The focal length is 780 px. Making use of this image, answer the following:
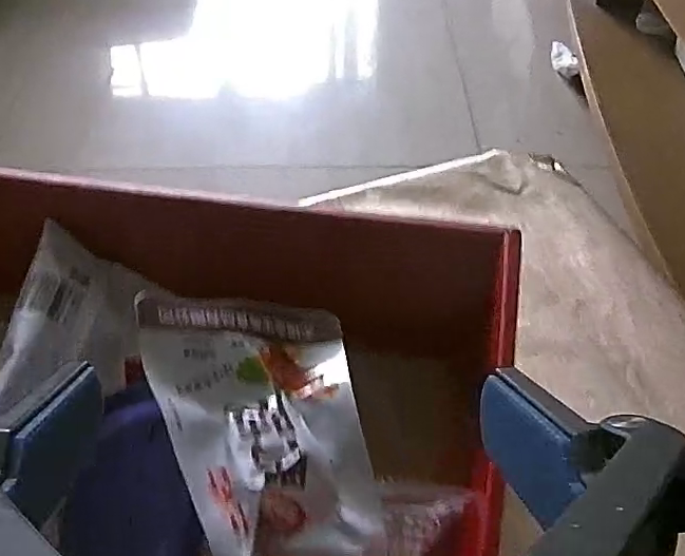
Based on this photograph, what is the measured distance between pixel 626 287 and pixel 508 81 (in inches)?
26.97

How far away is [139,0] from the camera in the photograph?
114.6 cm

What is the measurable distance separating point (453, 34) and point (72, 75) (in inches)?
20.89

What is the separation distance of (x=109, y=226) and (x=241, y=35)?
0.83 meters

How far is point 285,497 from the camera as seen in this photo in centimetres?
19.8

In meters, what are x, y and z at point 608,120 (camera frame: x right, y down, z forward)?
(0.249, -0.142, 0.696)

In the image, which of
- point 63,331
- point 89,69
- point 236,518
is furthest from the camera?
point 89,69

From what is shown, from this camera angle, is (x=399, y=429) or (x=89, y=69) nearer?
(x=399, y=429)

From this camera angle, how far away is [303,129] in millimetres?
904

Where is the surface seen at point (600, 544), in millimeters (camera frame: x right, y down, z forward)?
(25, 26, 71)

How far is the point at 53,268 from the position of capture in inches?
11.33

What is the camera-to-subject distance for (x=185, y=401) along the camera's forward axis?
0.21 m

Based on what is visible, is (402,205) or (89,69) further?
(89,69)

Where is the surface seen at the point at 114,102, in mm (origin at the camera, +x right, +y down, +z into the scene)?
(-287, -219, 949)

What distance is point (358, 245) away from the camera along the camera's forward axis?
283mm

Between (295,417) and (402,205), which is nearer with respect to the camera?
(295,417)

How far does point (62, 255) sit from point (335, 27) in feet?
2.81

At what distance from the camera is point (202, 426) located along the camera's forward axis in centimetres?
20.4

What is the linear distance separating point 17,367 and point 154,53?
0.86 meters

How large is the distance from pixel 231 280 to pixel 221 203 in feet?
0.12

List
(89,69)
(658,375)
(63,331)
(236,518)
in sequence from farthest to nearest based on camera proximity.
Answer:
(89,69)
(658,375)
(63,331)
(236,518)

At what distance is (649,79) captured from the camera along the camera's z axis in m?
0.74

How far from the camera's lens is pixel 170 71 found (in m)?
1.00
